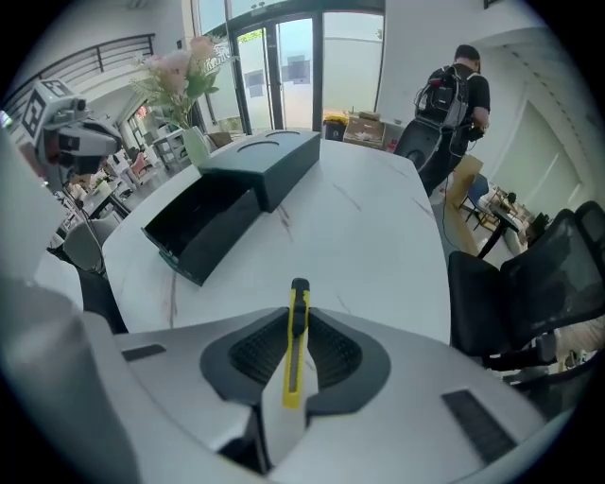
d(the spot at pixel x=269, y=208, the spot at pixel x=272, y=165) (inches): 2.5
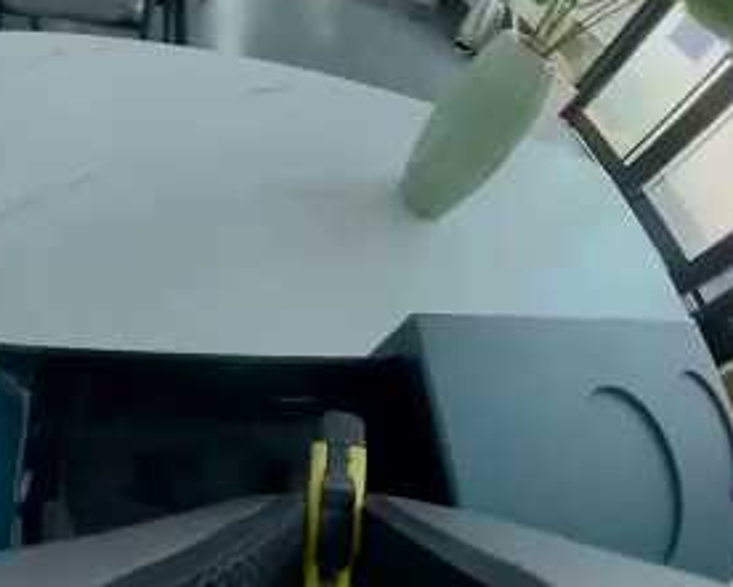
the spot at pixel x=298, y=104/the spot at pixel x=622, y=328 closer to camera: spot at pixel x=622, y=328
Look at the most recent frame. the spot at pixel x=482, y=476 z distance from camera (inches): 4.6
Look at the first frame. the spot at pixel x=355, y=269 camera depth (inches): 6.3
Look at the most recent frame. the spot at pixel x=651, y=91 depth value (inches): 92.7
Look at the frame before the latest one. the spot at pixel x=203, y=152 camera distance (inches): 11.6
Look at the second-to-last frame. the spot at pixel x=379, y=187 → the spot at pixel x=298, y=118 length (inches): 117.6
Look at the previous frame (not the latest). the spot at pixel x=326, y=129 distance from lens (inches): 78.4
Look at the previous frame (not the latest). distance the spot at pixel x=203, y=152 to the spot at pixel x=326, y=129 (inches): 94.2
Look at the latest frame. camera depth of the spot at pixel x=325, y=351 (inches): 7.7
